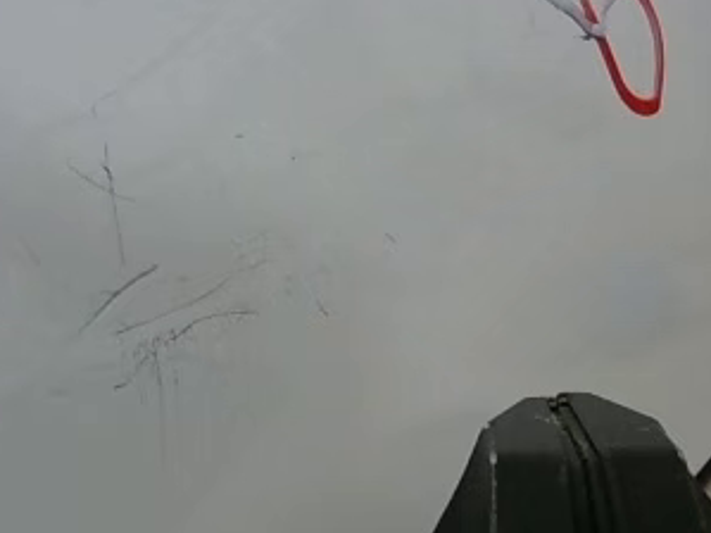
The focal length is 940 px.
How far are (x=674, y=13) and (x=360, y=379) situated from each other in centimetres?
11.7

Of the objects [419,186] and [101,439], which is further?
[419,186]

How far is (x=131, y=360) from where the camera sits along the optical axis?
0.360 feet

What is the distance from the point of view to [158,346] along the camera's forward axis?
0.112 m

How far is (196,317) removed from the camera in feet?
0.379

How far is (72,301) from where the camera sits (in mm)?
106

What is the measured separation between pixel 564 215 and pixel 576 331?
0.071ft

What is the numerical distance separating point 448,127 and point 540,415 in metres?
0.065

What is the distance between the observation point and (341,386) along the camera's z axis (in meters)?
0.129

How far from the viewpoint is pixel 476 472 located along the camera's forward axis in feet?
0.253

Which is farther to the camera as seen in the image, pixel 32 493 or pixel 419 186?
pixel 419 186

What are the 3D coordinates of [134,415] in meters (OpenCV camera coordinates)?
(-0.025, 0.017, 0.109)

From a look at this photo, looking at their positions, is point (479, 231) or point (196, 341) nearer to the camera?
point (196, 341)

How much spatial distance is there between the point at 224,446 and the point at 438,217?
50 millimetres

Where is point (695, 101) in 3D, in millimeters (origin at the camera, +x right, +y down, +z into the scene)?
(75, -37, 204)

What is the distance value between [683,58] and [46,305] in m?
0.150

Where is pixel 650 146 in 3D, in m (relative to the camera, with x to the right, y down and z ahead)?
(0.061, -0.025, 0.190)

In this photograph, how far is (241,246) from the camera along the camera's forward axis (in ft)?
0.396

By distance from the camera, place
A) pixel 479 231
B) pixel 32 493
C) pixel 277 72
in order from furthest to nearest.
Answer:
pixel 479 231 → pixel 277 72 → pixel 32 493

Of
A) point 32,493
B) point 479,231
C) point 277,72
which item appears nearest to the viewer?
point 32,493

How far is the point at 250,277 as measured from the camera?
0.397 ft

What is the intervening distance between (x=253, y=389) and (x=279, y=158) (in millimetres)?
30

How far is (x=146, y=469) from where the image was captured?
10.9 cm
